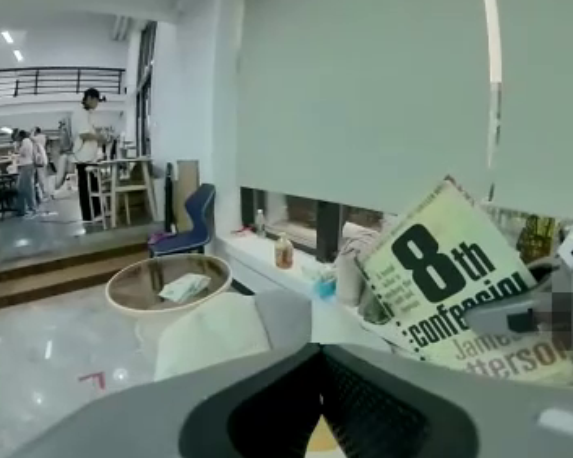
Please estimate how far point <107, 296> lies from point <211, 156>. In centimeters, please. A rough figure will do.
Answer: 124 cm
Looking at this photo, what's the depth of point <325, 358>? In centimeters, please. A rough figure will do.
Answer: 10 cm
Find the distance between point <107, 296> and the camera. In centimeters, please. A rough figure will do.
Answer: 96 cm
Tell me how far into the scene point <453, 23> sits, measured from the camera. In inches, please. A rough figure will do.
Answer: 25 in
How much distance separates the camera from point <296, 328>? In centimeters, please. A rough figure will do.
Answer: 99 cm
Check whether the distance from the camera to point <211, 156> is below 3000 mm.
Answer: yes
